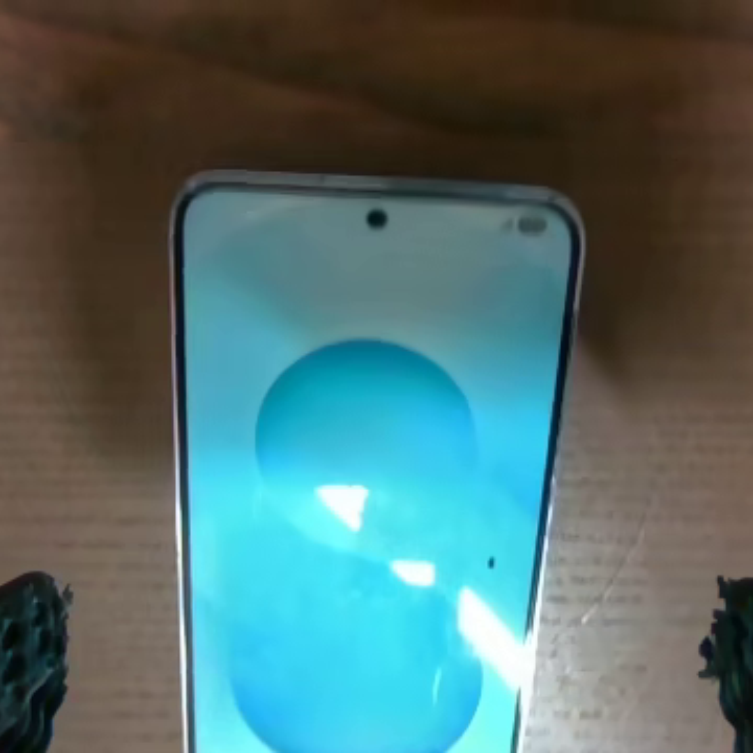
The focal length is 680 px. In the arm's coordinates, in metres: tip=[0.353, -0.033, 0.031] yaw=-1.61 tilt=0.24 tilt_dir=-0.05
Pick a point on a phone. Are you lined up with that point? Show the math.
Phone: pixel (373, 291)
Where the gripper would land: (381, 528)
Offset right in the picture ≈ -0.002 m
Offset up in the picture ≈ 0.043 m
Picture right, in the arm's axes = (cos(yaw), sin(yaw)) = (cos(-1.61), sin(-1.61)) = (-0.039, -0.999)
Picture up, in the arm's axes = (-sin(yaw), cos(yaw)) = (0.999, -0.039)
Move = offset right × picture right + offset up × picture up = -0.002 × (-0.039, -0.999) + 0.043 × (0.999, -0.039) = (0.043, 0.000) m
Target = tip + move = (0.353, -0.033) + (0.043, 0.000) = (0.396, -0.033) m
Length of the move = √(0.043² + 0.000²) = 0.043 m
Lined up (within 0.02 m)? 0.043 ≥ 0.02, so no
